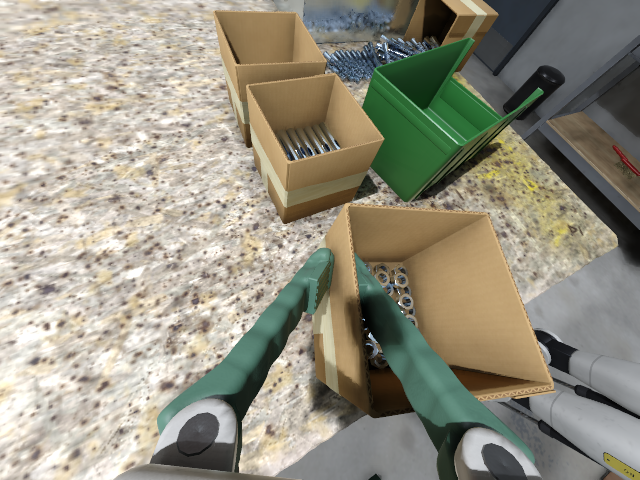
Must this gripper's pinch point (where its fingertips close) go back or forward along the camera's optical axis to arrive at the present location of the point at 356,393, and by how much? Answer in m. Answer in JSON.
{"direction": "back", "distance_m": 0.056}

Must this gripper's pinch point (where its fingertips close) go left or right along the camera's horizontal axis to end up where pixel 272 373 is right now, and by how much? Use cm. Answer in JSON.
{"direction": "left", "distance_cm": 6.1}

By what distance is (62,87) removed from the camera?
0.350m

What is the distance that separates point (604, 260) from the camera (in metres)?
1.699

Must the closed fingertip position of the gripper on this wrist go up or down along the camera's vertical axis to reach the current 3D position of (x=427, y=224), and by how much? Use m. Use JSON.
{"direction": "up", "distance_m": 0.033}

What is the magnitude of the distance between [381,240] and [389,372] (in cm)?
11.5

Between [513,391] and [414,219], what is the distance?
112 millimetres

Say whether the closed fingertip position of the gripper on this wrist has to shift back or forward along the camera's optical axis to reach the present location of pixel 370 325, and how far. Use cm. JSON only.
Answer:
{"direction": "back", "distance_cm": 4.8}

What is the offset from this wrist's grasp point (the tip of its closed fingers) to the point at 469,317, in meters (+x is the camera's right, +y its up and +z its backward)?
(0.108, -0.040, -0.008)

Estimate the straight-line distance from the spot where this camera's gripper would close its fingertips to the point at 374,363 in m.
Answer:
0.111

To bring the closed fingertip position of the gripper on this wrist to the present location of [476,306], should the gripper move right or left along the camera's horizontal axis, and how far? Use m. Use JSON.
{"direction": "right", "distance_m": 0.109}

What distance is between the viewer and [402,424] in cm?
104.9

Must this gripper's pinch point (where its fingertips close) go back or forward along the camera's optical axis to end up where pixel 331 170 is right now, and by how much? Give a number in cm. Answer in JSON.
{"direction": "forward", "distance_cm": 7.9}

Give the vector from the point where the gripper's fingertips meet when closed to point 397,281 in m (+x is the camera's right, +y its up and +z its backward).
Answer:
(0.072, -0.023, -0.071)

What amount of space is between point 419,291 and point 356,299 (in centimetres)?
14.8

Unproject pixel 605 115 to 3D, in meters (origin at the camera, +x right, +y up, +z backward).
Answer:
(2.466, 1.075, -2.001)

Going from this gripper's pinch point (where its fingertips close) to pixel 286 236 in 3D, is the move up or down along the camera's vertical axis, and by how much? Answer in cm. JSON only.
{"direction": "up", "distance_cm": 2.6}

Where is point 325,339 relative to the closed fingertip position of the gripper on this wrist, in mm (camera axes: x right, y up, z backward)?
(-6, -56, -5)

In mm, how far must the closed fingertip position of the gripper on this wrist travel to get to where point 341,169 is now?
134

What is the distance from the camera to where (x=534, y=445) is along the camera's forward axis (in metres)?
1.108
